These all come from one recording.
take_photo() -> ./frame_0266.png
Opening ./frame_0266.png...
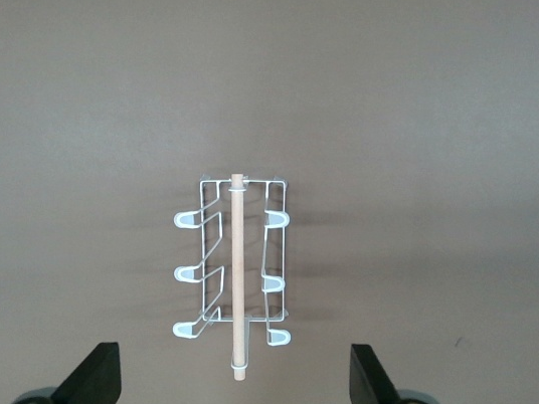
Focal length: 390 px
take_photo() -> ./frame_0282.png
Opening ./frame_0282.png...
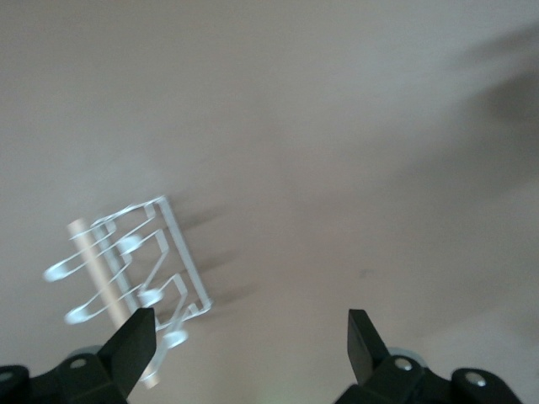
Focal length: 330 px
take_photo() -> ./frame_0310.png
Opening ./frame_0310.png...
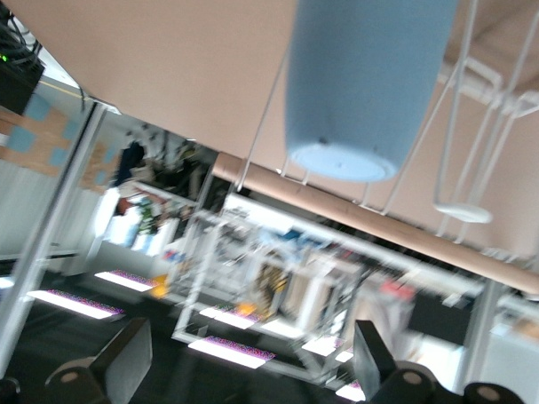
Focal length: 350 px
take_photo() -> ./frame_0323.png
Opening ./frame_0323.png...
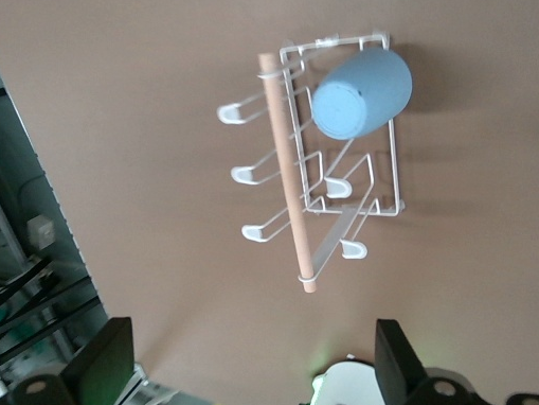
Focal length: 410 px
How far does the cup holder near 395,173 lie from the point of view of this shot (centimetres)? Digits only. 52.0
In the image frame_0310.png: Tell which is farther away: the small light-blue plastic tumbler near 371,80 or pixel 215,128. pixel 215,128
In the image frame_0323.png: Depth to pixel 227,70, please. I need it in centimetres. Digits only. 56.8
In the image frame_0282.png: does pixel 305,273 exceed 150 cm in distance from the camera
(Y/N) N.
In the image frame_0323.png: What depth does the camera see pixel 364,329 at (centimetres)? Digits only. 67.4
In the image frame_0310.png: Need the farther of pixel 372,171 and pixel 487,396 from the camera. pixel 372,171
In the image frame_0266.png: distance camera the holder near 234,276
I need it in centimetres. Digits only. 45.1
